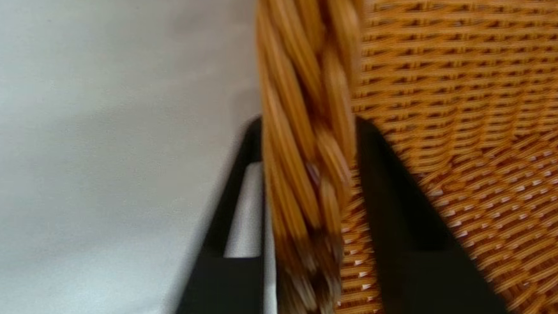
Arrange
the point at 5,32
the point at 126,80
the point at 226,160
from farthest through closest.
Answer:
the point at 226,160
the point at 126,80
the point at 5,32

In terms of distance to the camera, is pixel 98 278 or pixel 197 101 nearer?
pixel 197 101

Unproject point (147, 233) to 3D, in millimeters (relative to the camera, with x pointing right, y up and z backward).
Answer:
(-55, -32, -172)

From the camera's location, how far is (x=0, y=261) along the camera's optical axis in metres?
0.151

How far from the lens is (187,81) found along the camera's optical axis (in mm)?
145

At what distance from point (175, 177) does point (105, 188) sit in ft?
0.085

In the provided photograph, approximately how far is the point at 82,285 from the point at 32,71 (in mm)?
93

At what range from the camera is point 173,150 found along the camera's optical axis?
158 millimetres

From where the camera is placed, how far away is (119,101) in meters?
0.139

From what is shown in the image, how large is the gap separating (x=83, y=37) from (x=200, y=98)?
0.043 m

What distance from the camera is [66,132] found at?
137 millimetres

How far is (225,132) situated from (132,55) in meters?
0.046

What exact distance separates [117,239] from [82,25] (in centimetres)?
8.6

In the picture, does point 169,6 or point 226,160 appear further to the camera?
point 226,160

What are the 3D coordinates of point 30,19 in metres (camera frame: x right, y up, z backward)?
(-0.070, 0.039, -0.116)

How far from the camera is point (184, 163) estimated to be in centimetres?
16.2

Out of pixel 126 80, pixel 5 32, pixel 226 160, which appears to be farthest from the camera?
pixel 226 160

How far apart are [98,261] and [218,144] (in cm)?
6.9

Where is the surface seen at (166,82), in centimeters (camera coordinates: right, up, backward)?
(-3.9, 2.6, -14.2)

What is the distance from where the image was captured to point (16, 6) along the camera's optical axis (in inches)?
4.45

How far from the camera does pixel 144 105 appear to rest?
0.470 ft

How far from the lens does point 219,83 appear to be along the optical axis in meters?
0.151

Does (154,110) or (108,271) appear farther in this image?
(108,271)
